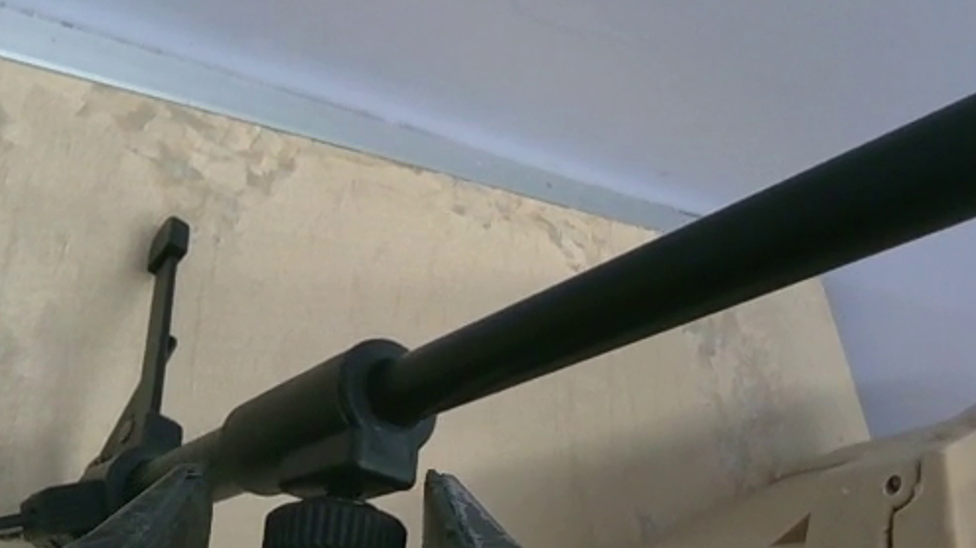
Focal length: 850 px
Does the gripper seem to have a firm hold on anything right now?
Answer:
No, its jaws look open
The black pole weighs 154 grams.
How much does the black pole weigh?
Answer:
The black pole weighs 154 grams.
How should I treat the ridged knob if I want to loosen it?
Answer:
Grip its ridges and twist gently
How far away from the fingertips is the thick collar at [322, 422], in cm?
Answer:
2.2
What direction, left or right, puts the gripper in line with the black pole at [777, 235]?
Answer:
right
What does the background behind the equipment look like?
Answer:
A worn, patchy beige surface
